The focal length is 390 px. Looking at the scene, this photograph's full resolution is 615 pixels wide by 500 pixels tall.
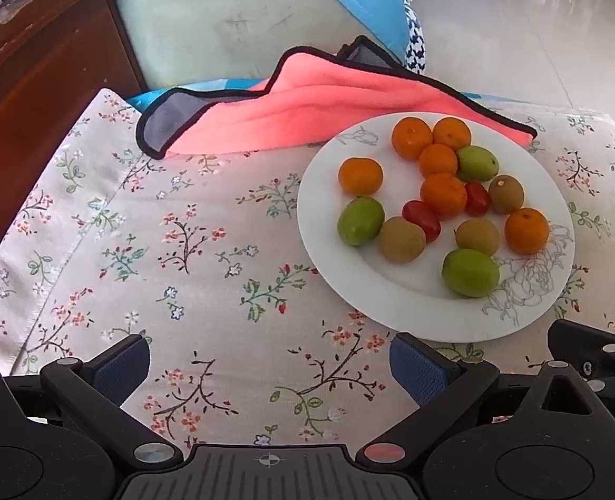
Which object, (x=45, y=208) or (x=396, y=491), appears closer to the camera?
(x=396, y=491)

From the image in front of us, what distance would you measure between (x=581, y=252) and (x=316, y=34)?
31.6 centimetres

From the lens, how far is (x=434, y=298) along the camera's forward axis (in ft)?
0.761

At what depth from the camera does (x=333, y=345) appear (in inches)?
8.90

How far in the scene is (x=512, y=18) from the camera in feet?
3.896

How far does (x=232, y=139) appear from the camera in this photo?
0.322m

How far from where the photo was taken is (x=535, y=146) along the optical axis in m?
0.315

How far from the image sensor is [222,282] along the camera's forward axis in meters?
0.254

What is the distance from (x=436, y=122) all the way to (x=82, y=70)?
0.344m

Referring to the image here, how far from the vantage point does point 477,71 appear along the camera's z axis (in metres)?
0.965

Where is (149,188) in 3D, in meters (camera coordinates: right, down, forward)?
(-0.136, -0.054, 0.319)

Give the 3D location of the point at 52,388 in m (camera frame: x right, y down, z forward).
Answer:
(-0.059, 0.033, 0.074)

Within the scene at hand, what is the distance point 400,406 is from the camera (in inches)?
7.96

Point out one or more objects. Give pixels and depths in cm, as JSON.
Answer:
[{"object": "white plate", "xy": [325, 242], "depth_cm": 25.5}]

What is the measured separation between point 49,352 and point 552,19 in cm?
189.0

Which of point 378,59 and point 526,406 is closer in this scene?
point 526,406

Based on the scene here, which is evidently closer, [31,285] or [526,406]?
[526,406]

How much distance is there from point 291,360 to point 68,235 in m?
0.216
